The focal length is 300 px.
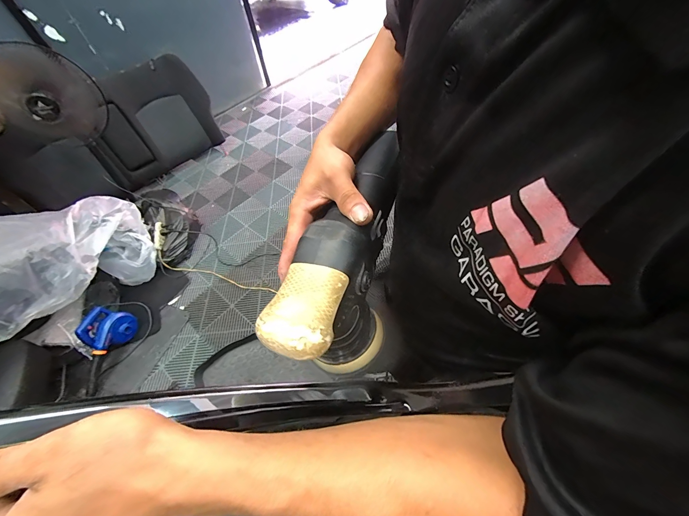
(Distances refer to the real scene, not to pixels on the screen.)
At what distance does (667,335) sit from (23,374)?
1721 mm

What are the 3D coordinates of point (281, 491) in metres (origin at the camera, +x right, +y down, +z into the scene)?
(-0.036, 0.133, 0.170)

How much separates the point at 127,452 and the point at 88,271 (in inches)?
56.22

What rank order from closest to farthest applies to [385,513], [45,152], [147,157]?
[385,513], [45,152], [147,157]

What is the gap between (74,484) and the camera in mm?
154

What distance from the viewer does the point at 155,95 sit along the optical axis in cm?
192.9

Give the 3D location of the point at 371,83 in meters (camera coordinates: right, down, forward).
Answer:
(0.032, -0.212, 0.362)

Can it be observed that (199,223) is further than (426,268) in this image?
Yes

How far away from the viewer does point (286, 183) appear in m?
1.977

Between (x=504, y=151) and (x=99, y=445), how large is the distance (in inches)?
10.27

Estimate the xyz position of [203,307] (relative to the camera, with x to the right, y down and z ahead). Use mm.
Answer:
(-698, 245, 1474)

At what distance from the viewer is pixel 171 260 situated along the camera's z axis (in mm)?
1590

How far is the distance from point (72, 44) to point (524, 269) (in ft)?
8.344

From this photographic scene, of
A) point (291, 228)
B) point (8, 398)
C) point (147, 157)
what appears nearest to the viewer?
point (291, 228)

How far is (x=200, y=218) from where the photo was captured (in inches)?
70.65

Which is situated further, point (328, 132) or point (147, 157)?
point (147, 157)

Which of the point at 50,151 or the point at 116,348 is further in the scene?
the point at 50,151

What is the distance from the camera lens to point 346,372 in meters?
0.296

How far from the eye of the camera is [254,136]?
2295 millimetres

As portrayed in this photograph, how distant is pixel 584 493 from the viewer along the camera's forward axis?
0.135 metres

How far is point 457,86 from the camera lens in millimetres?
155

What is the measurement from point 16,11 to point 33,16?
0.261ft

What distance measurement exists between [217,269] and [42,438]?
1.537 m
